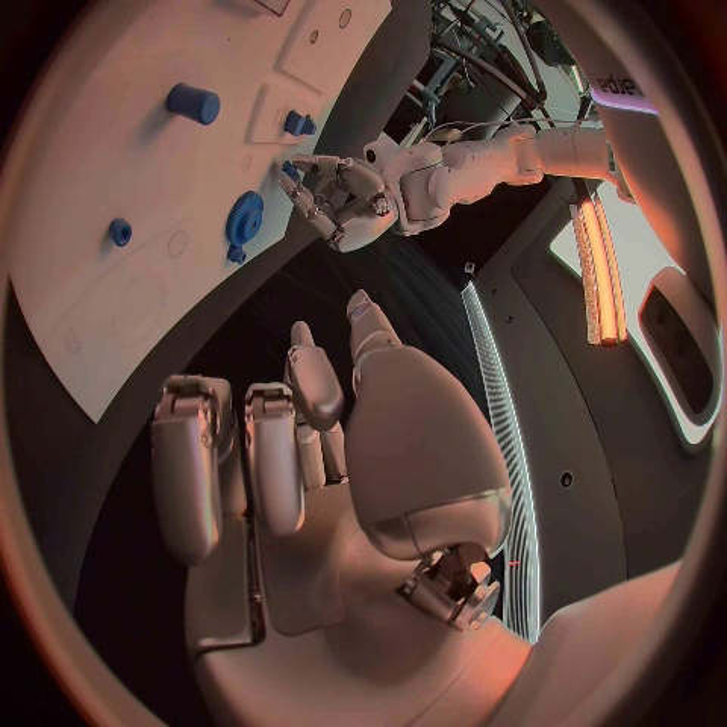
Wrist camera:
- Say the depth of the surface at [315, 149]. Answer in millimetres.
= 270
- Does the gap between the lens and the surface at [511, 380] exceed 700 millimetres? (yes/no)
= Yes
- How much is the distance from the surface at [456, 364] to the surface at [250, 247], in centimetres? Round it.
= 166
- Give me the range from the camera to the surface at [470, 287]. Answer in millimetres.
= 2748
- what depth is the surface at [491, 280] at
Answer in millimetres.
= 2397
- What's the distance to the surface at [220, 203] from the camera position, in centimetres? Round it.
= 16
